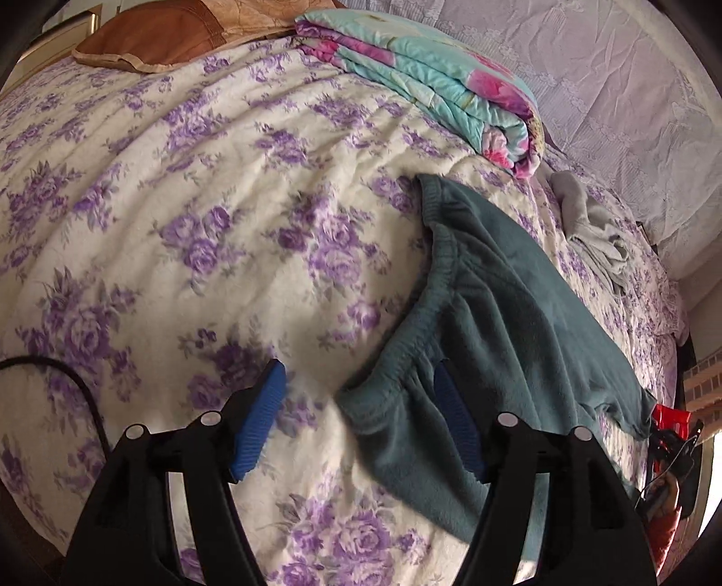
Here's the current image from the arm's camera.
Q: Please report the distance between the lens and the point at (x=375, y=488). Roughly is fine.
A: 11 centimetres
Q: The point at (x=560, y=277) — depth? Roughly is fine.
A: 26 centimetres
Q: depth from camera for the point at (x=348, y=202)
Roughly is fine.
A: 19 centimetres
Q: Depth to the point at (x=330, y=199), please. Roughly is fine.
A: 18 centimetres
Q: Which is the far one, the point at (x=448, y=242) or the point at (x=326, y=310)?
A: the point at (x=448, y=242)
